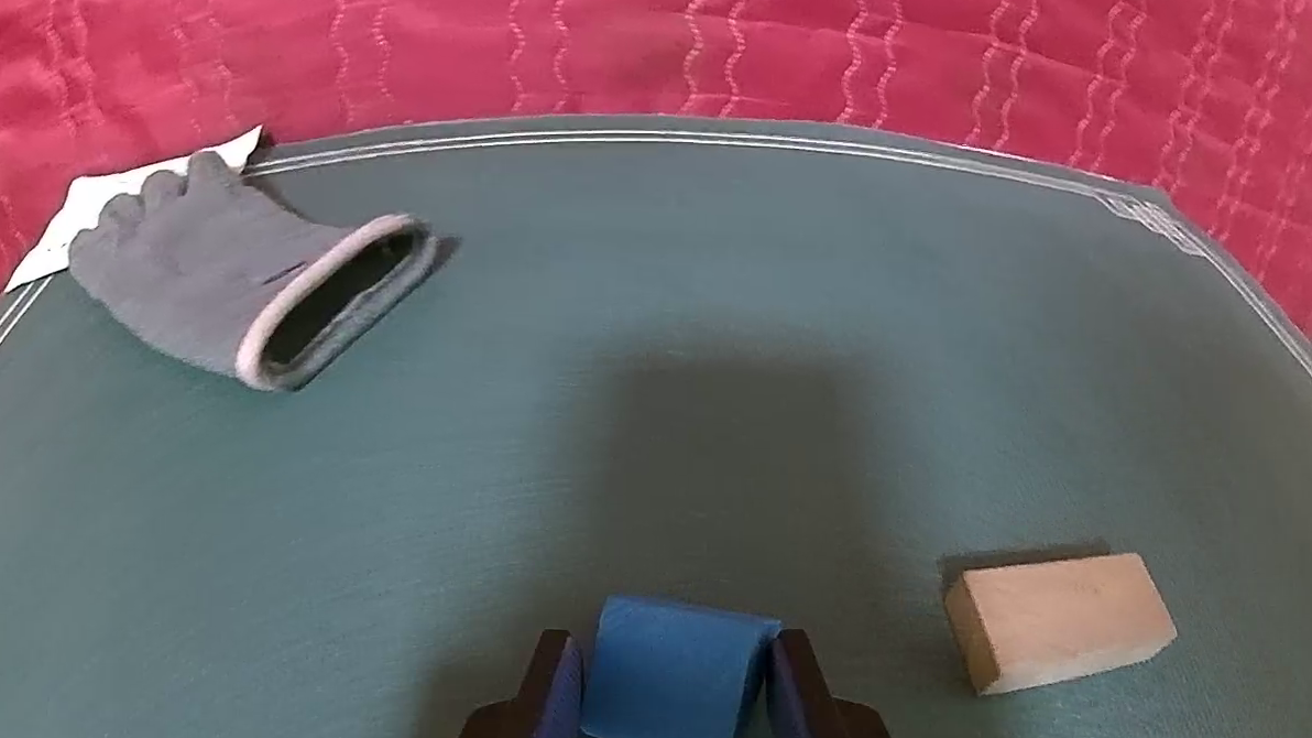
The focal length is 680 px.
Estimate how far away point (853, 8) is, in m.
0.328
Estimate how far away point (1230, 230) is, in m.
0.466
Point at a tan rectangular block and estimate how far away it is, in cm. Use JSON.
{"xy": [1034, 623], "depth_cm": 13.5}
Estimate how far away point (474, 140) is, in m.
0.314
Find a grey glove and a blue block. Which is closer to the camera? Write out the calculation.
Grey glove: pixel (232, 285), depth ≈ 19.0 cm
Blue block: pixel (673, 679), depth ≈ 11.9 cm
Depths: 11.9 < 19.0
Closer: blue block
